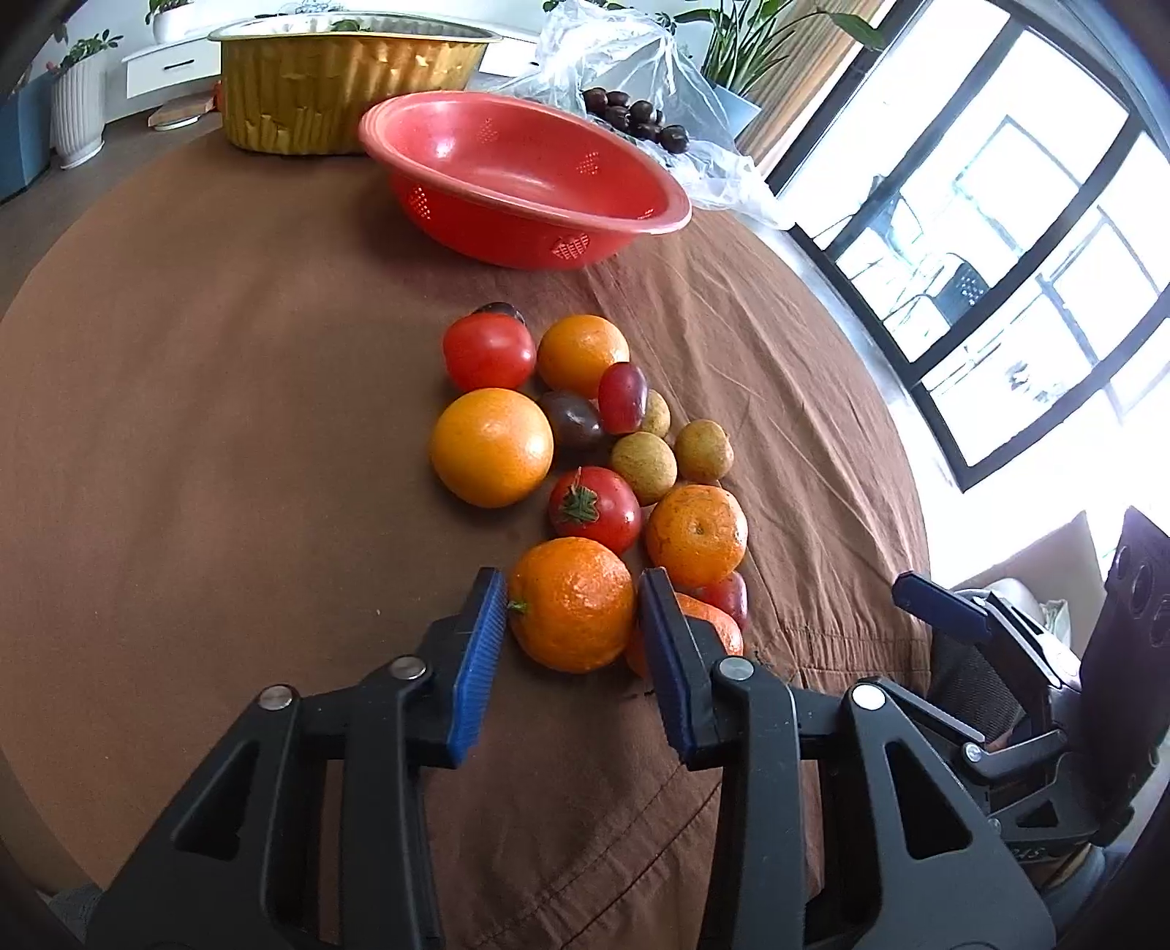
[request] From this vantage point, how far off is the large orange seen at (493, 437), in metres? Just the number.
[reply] 0.130
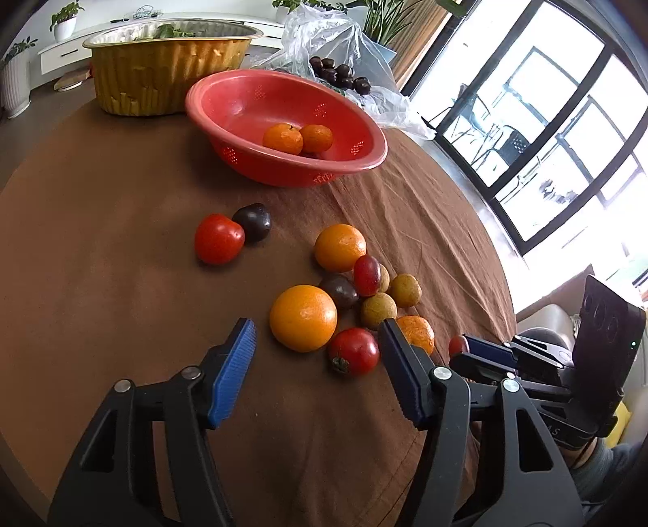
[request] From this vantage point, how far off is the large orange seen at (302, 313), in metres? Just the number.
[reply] 0.128
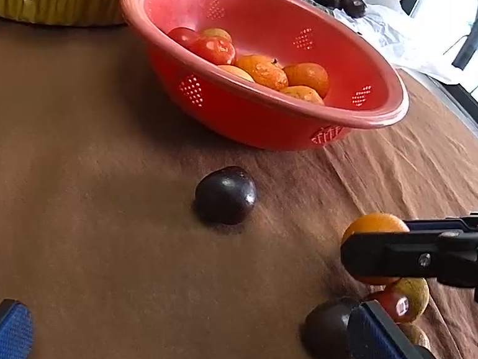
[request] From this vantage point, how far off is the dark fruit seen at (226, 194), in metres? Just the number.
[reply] 0.171
